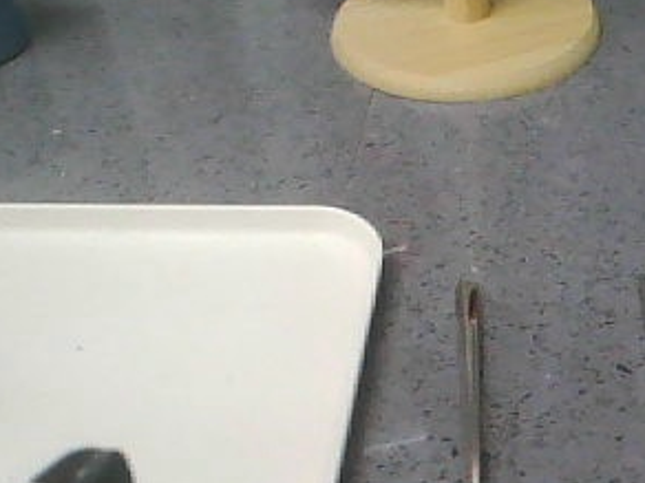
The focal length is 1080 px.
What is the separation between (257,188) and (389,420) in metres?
0.16

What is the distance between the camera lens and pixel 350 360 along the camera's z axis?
1.298 feet

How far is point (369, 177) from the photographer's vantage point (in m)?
0.51

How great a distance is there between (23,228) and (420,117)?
191 mm

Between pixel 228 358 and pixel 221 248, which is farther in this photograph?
pixel 221 248

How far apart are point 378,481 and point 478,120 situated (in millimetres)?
226

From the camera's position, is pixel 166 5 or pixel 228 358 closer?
pixel 228 358

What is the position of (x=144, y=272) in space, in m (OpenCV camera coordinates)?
(-0.073, 0.013, 0.466)

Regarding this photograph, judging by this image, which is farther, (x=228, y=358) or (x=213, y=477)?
(x=228, y=358)

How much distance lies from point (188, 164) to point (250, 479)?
7.86 inches

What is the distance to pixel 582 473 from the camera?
1.170 feet

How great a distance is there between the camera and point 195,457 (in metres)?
0.38

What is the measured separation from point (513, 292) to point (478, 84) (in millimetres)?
151

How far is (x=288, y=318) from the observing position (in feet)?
1.42

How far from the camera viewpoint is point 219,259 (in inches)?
18.41

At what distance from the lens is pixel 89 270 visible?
0.47 metres

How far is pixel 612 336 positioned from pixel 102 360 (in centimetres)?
19.4

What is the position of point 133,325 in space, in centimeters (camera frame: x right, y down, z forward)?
(-7.3, 3.3, 44.1)

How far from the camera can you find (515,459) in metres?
0.36

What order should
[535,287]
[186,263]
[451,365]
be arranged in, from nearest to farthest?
[451,365] → [535,287] → [186,263]

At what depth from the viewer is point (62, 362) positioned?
0.43 meters

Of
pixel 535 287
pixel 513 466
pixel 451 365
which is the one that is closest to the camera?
pixel 513 466

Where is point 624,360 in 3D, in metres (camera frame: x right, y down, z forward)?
(0.111, 0.044, 0.393)
